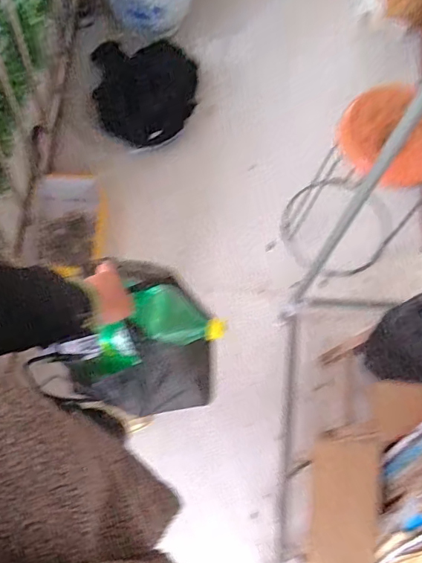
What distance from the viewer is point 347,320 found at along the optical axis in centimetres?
145.2

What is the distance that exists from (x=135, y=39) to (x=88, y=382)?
4.647 ft

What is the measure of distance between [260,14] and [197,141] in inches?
24.08

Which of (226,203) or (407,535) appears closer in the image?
(407,535)

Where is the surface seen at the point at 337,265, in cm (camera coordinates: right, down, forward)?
(39.8, -2.5, 155.1)

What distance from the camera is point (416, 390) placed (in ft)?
3.966

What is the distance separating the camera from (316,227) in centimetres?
150.0

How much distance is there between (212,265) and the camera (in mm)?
1573

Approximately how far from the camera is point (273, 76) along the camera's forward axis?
223.6 cm

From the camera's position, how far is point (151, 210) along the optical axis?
66.58 inches

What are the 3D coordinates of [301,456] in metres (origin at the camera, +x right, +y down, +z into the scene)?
(0.264, 0.516, 1.264)

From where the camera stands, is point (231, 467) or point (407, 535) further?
point (231, 467)

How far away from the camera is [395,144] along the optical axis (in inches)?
33.45

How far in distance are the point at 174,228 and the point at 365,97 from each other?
26.50 inches

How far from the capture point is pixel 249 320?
144.1cm

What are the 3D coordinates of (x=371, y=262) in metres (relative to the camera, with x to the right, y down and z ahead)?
(0.497, -0.035, 1.545)

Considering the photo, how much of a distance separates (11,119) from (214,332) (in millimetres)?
823

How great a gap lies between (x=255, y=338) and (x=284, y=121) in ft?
2.356

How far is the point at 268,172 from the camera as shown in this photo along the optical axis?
5.444 feet

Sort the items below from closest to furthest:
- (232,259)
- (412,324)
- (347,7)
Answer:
(412,324) → (232,259) → (347,7)

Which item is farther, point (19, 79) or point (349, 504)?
point (19, 79)

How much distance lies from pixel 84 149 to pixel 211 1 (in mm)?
741

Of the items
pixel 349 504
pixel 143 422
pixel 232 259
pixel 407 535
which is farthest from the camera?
pixel 232 259
